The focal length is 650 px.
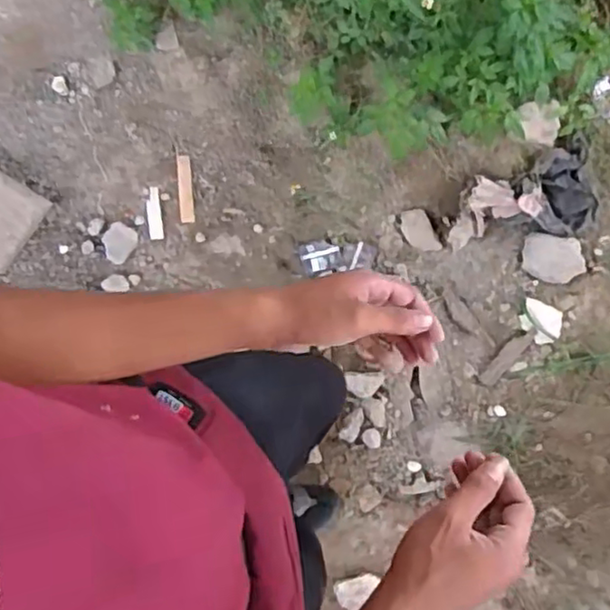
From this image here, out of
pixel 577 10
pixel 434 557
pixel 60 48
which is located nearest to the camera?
pixel 434 557

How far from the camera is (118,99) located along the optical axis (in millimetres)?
1542

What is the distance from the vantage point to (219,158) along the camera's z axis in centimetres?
156.2

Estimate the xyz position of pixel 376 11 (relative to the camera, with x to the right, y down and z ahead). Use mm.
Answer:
(156, -629, 1339)

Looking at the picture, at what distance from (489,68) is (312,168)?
46.7 cm

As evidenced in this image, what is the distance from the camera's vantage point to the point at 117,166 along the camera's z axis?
1.55m

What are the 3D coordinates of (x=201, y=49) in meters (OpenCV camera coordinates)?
(-0.238, -0.599, 1.494)

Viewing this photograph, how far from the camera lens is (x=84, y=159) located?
5.088 feet

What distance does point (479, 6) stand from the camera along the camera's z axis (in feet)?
4.35

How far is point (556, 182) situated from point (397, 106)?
39.6 cm

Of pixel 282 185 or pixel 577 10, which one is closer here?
pixel 577 10

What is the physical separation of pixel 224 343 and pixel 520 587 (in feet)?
3.68

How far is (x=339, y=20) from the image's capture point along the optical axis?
1.37 m

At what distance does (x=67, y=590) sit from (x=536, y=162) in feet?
4.44

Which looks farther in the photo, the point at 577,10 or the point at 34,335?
the point at 577,10

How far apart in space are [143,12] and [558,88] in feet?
3.08

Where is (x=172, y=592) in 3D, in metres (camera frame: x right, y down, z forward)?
(-0.064, 0.140, 0.331)

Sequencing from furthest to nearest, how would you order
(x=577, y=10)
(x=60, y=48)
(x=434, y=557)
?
1. (x=60, y=48)
2. (x=577, y=10)
3. (x=434, y=557)

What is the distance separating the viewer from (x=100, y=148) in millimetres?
1550

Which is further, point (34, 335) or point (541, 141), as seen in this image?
point (541, 141)

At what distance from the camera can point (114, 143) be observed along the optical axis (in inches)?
61.19

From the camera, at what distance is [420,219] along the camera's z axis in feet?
4.82

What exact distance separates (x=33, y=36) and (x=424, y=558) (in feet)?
4.81
